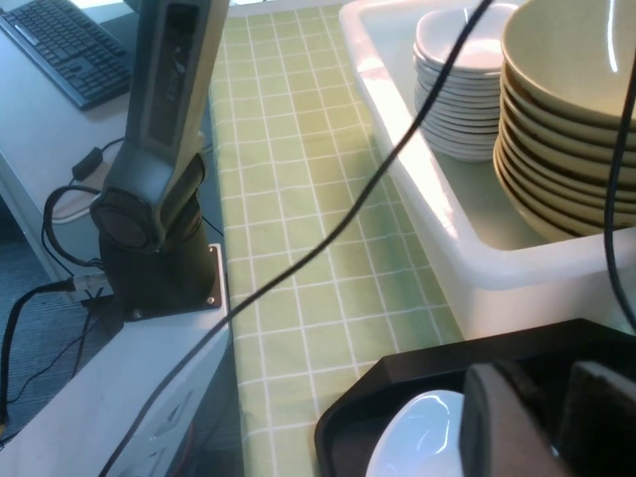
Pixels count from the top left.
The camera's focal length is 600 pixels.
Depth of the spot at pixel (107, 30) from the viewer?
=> I'd say 1.020 m.
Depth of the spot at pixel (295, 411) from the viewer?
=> I'd say 0.441 m.
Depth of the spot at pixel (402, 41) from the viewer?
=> I'd say 0.628 m.
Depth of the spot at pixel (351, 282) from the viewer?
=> I'd say 0.515 m.
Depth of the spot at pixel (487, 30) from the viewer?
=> I'd say 0.568 m.
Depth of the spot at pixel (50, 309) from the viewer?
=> I'd say 1.402 m.
